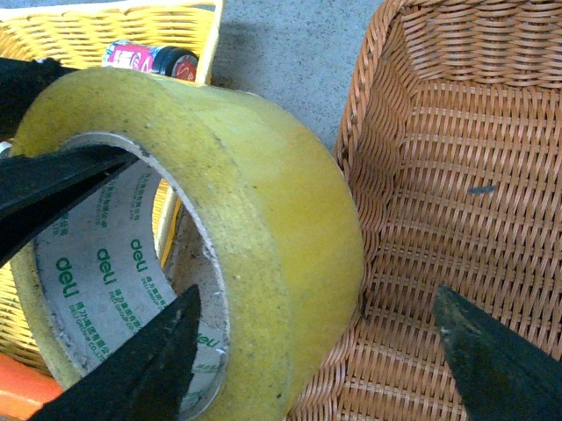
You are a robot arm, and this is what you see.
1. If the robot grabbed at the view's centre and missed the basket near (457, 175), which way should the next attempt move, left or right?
Right.
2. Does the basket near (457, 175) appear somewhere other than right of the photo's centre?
No.
